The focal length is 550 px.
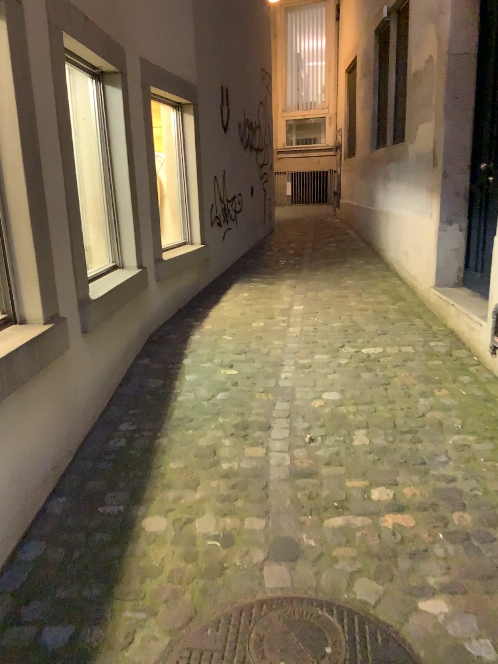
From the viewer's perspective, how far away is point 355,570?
1.73 metres

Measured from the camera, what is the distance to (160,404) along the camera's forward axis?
9.32ft

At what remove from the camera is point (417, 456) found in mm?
2285

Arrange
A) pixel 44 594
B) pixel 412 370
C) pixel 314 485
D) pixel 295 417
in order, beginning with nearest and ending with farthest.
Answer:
pixel 44 594, pixel 314 485, pixel 295 417, pixel 412 370

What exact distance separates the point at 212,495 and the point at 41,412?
72cm

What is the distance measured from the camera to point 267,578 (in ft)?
5.66

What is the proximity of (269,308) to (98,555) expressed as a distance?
275 cm

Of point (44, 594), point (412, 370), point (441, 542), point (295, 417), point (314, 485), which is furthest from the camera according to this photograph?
point (412, 370)

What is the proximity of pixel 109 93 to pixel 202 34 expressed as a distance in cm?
205

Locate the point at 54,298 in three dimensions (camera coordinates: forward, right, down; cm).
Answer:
(228, -80, -11)

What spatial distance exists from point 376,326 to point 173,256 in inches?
66.6

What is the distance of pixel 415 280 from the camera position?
453 centimetres

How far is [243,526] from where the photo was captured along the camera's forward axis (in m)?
1.95

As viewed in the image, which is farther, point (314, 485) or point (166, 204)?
point (166, 204)

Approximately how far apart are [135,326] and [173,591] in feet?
6.56

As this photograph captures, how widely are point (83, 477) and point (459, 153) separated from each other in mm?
3310

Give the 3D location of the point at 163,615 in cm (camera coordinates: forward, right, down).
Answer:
(161, -25, 85)

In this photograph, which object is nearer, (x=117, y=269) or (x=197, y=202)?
(x=117, y=269)

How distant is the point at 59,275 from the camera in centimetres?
231

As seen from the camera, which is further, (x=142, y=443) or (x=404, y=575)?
(x=142, y=443)

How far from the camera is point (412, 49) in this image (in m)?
4.29

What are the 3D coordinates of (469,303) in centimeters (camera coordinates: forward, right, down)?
(366, 147, -14)

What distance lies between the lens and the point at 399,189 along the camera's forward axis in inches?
190
